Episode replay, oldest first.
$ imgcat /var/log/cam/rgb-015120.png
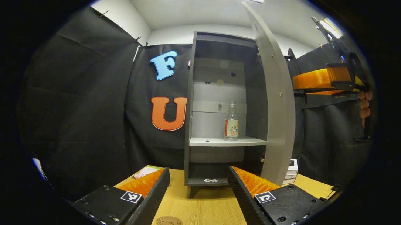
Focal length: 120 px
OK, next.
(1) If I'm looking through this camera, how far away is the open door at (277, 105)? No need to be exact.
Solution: 0.35 m
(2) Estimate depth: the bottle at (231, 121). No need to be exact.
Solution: 0.50 m
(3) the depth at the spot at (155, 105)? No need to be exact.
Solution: 0.88 m
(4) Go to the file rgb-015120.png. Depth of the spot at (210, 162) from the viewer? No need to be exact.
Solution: 0.65 m
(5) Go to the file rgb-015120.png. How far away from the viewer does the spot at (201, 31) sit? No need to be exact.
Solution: 0.48 m
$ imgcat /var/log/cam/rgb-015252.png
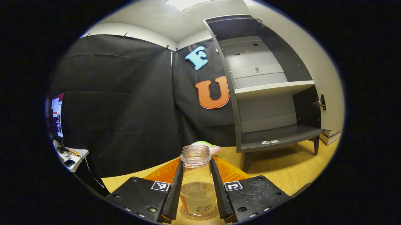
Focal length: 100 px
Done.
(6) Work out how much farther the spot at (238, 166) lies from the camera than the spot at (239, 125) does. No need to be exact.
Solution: 0.06 m
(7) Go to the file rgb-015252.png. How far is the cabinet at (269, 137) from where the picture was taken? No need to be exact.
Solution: 0.30 m
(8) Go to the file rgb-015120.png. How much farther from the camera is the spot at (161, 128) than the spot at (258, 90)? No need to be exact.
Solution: 0.29 m
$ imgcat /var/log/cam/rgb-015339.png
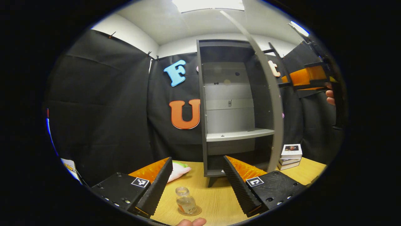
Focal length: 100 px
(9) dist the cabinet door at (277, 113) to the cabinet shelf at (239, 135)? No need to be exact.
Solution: 0.21 m
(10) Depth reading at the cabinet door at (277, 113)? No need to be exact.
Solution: 0.35 m
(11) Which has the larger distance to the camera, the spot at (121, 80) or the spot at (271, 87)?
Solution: The spot at (121, 80)
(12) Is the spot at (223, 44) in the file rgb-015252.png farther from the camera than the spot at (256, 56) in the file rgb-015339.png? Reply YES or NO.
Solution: YES
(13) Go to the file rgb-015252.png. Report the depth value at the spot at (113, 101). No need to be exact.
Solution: 0.57 m
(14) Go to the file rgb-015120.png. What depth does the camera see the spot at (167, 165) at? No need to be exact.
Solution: 0.82 m
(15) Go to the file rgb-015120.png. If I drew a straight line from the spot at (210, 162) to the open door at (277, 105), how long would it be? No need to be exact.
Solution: 0.52 m
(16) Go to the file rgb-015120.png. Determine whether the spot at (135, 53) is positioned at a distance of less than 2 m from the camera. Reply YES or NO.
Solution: YES
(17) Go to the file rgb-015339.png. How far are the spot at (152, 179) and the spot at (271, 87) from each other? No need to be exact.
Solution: 0.52 m
